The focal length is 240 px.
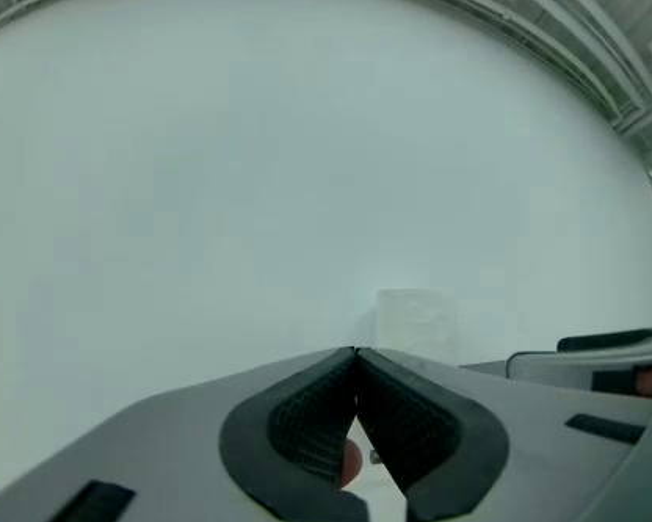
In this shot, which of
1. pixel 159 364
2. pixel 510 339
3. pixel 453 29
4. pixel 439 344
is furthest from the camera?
pixel 453 29

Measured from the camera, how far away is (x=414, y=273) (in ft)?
1.185

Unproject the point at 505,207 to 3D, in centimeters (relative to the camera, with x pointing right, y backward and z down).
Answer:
(39.9, -43.1, -11.3)

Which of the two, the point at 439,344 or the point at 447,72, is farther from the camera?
the point at 447,72

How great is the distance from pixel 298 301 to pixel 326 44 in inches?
25.49

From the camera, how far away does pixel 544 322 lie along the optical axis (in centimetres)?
37.8

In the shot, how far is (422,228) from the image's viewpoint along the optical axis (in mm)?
384

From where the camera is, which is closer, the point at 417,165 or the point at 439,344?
the point at 439,344

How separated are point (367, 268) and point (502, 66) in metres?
1.130

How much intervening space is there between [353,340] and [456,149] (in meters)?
0.462

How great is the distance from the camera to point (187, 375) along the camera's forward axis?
0.285 metres

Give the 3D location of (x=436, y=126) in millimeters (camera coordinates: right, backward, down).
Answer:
(253, -458, -312)

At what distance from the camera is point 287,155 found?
14.96 inches

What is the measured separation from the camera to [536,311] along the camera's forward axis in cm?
38.1

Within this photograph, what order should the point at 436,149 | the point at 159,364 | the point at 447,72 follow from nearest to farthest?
the point at 159,364
the point at 436,149
the point at 447,72

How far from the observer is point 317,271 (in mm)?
341

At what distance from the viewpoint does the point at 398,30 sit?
56.8 centimetres

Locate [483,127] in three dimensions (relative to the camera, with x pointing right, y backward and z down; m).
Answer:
(0.421, -0.493, -0.356)

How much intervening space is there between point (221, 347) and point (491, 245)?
1.619 ft

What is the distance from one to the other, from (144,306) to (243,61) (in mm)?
535

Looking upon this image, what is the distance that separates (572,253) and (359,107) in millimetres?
674

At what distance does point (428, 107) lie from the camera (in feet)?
1.549

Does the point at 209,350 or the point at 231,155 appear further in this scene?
the point at 231,155
